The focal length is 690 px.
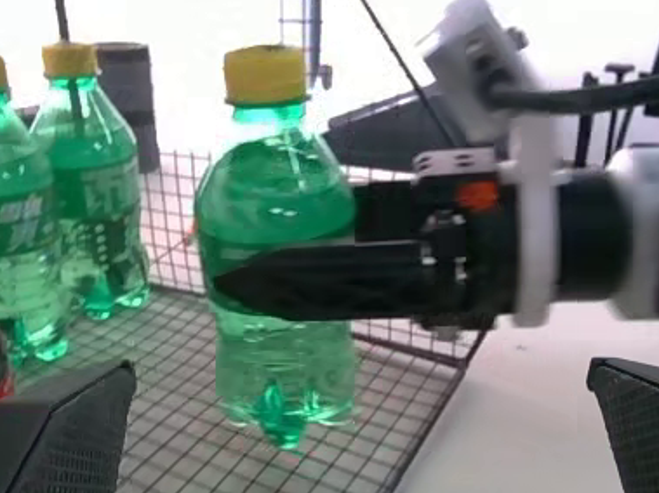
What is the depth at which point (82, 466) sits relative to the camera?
79mm

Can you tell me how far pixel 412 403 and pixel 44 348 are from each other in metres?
0.200

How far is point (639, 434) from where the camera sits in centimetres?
9.1

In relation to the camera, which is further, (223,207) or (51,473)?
(223,207)

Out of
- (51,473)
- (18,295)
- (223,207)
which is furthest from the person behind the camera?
(18,295)

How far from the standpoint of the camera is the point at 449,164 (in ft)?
0.864

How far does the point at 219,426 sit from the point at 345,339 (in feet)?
0.270

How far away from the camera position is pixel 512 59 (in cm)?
23.0

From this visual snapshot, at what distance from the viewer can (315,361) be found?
11.49 inches

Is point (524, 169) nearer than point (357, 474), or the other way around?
point (524, 169)

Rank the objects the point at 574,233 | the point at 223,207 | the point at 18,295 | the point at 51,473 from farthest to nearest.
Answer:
the point at 18,295, the point at 223,207, the point at 574,233, the point at 51,473

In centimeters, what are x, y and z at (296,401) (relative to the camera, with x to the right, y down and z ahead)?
(-1.5, 6.9, 29.9)

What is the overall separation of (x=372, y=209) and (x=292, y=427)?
0.342 ft

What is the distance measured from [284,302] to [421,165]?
78 millimetres

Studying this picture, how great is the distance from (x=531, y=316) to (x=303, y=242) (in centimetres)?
8.7

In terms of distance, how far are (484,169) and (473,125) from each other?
1.6cm

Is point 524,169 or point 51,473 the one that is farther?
point 524,169

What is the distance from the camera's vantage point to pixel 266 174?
26.6cm

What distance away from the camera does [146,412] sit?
33.9cm

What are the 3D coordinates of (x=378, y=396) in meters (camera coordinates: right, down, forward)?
(0.025, 0.079, 0.358)

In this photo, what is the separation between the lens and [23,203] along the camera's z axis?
0.330 meters

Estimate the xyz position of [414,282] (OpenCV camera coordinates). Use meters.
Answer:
(0.029, 0.012, 0.235)

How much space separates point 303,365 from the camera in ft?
0.957
